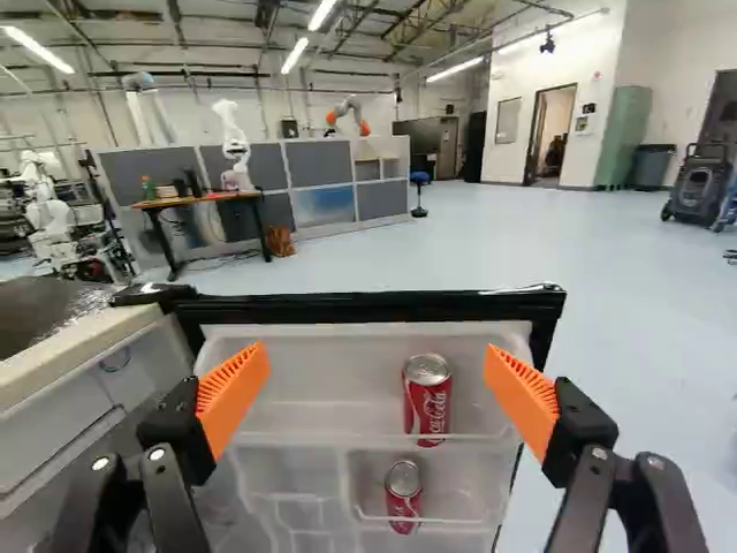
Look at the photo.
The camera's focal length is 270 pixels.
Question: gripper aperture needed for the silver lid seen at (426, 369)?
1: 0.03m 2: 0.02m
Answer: 1

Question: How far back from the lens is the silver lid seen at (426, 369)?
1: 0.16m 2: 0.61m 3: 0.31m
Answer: 3

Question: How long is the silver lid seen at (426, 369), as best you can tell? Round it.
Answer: 0.05m

